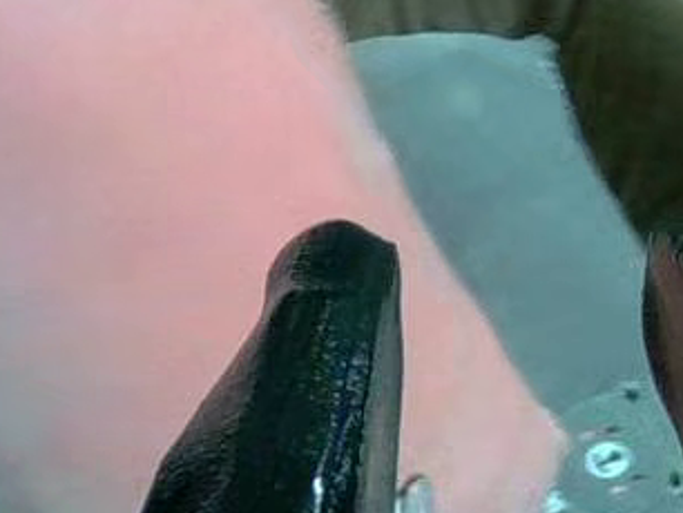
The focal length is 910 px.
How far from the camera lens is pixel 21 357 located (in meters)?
0.287

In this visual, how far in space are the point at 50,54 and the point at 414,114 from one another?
0.317 meters

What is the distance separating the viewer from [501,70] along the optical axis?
629 millimetres

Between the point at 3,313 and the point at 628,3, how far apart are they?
1.959ft

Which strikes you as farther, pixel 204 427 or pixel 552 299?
pixel 552 299

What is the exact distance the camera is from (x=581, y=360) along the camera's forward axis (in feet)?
1.667

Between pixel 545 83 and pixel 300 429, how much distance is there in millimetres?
620

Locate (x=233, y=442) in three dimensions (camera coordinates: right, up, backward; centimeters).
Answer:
(-0.7, -1.3, -6.7)

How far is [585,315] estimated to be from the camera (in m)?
0.524

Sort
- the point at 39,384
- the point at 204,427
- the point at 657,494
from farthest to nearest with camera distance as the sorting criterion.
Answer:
the point at 657,494, the point at 39,384, the point at 204,427

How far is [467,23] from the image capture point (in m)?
0.695

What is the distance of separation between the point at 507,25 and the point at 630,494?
39.5 centimetres

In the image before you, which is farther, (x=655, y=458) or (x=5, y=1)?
(x=655, y=458)

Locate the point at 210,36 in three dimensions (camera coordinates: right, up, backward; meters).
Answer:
(-0.047, 0.080, -0.332)

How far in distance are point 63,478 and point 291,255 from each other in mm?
223

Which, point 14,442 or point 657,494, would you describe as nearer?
point 14,442

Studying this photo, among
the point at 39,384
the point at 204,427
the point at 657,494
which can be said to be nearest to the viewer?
the point at 204,427

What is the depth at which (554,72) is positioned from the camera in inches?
26.92

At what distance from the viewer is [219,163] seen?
31.0 centimetres

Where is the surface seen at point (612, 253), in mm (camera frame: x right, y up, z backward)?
(172, 2, -566)

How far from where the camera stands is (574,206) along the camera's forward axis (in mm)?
576

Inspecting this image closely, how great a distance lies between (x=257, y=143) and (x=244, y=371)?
0.253 m

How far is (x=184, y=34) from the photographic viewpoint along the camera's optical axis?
0.326 m
